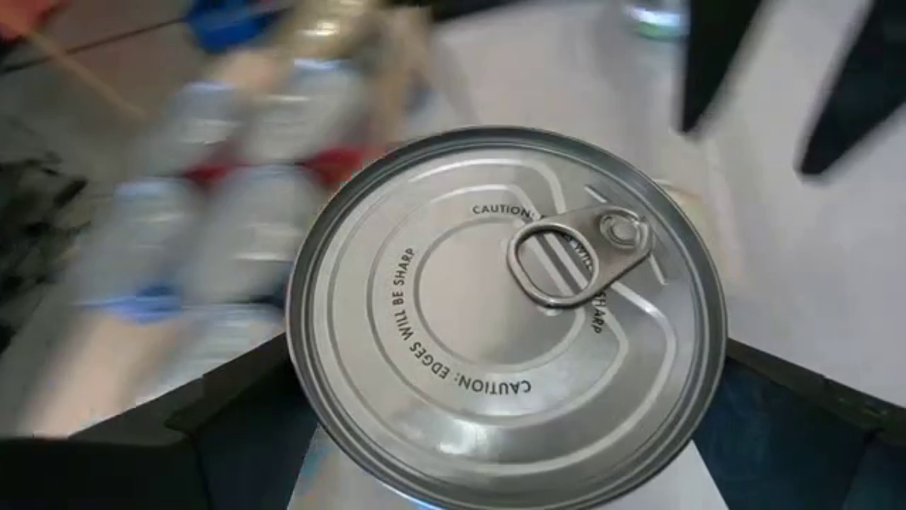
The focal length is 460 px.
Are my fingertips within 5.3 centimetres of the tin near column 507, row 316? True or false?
True.
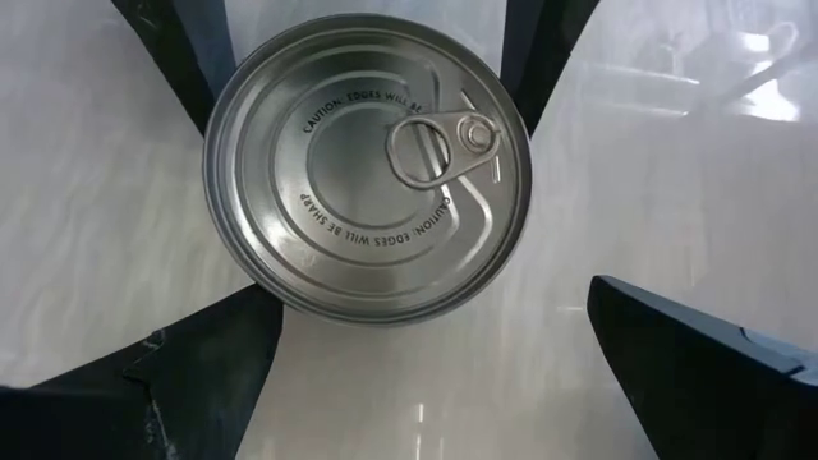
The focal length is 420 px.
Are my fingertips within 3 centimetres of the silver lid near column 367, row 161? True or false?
False.
